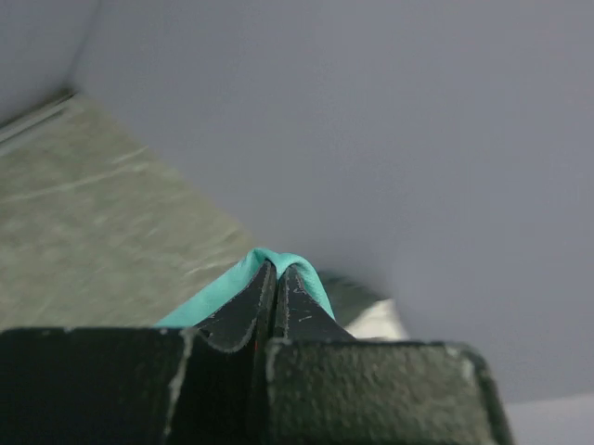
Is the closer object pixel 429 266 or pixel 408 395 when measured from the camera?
pixel 408 395

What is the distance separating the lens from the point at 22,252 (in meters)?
0.484

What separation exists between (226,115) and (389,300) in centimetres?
49.8

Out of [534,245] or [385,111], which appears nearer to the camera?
[385,111]

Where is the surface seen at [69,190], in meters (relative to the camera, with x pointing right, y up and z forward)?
(-0.355, 0.054, 0.564)

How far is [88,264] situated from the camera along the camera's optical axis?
0.534m

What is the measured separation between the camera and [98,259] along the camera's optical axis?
546mm

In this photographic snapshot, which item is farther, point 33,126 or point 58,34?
point 33,126

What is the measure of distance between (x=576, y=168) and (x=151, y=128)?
68.2 cm

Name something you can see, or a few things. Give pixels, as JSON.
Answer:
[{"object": "cloth", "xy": [233, 283]}]

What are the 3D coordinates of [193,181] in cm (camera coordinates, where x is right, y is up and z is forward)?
(-20.1, 8.6, 71.6)

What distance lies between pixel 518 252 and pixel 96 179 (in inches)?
28.54

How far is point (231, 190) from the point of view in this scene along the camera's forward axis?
705 millimetres

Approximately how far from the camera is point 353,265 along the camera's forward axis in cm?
74.0

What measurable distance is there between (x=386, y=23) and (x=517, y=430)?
3.015 ft

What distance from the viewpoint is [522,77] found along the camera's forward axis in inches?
17.72

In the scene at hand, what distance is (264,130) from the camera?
0.603 meters

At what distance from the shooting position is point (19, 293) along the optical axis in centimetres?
46.1
